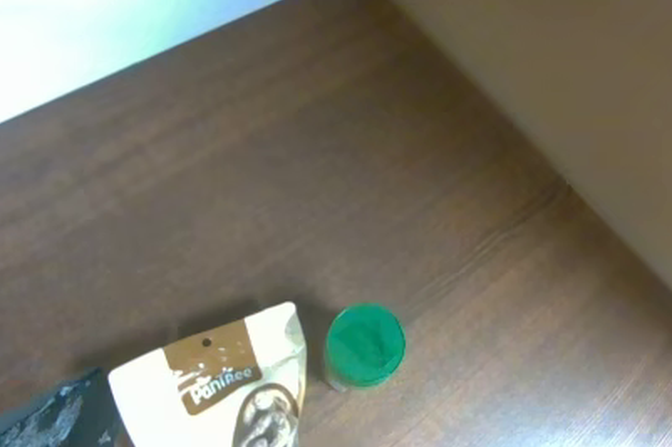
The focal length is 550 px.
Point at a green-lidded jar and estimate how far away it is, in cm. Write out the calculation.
Pixel: (366, 335)
Endpoints: (361, 306), (367, 387)
Apparent span = √((367 − 361)² + (387 − 306)²) = 81 px
Actual span ≈ 6.6 cm
Distance from the camera = focal length × actual span ÷ apparent span = 550 × 6.6 ÷ 81 = 44.8 cm
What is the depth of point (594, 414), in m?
0.544
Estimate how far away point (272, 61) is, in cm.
66.1
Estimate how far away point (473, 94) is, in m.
0.698
